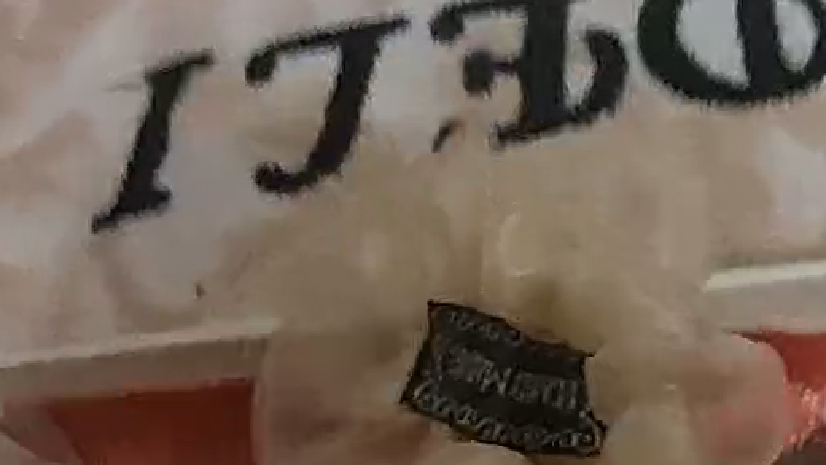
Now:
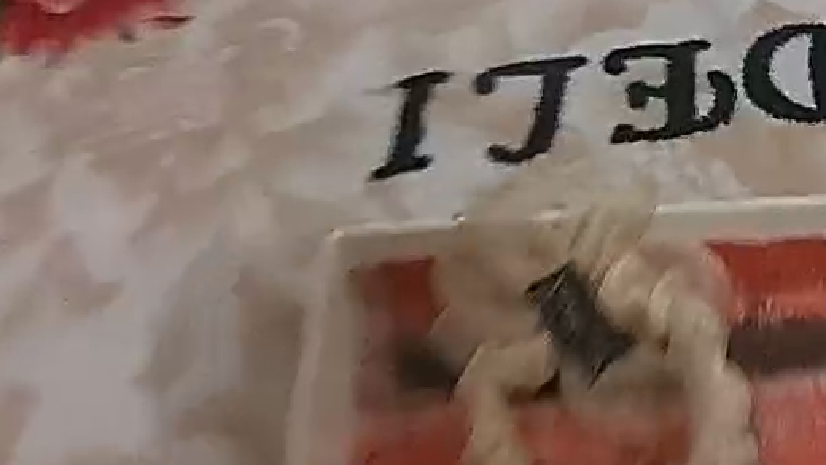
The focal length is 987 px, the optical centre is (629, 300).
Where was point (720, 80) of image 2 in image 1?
[603, 44]
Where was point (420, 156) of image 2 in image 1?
[161, 189]
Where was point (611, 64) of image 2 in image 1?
[444, 26]
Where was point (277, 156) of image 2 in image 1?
out of view
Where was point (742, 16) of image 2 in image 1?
out of view
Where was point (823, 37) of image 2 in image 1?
out of view
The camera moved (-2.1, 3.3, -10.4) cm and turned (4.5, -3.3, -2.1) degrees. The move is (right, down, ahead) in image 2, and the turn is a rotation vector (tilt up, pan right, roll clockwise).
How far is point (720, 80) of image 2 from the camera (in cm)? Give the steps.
In image 1: (603, 44)
Lens distortion: small
Corrected for the turn = (603, 44) rotated by (-4.5, 3.3, 2.1) degrees = (668, 125)
Disparity in x = 668 − 720 = -52 px
Pixels from centre = 668 − 629 = 39 px
Depth = (focal length × move right − pixels from centre × move ahead) ÷ disparity = (987 × (-2.1) − 39 × (-10.4)) ÷ (-52) = (-2072.7 − (-405.6)) ÷ (-52) = -1667.1 ÷ (-52) = 32.1 cm
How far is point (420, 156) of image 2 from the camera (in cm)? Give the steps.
In image 1: (161, 189)
Lens distortion: too large to triangulate
Depth by eye ≈ 30.2 cm
